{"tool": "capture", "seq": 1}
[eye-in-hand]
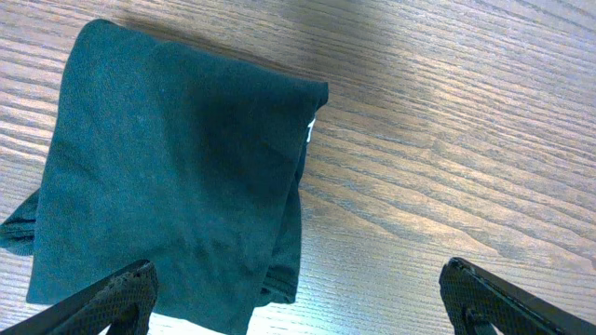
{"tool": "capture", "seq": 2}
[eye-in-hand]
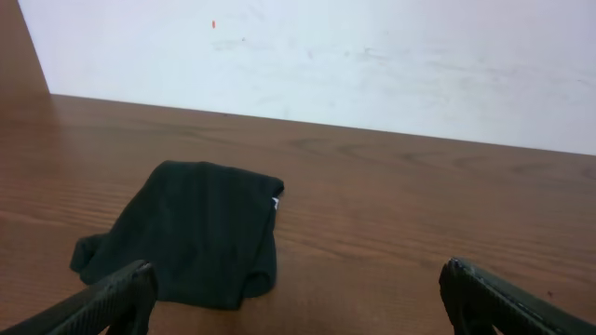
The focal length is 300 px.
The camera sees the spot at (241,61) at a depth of 55.0 cm.
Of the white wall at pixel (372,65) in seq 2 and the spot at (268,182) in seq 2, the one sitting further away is the white wall at pixel (372,65) in seq 2.
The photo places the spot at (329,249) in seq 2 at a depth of 32.5 cm.
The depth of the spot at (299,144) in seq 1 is 19.3 cm.
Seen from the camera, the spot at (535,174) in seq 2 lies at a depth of 51.6 cm.
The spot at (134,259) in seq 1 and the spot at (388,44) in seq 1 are 23.1 cm apart.
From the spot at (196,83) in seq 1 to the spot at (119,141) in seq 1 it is 5.6 cm.
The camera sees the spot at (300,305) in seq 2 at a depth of 26.5 cm.
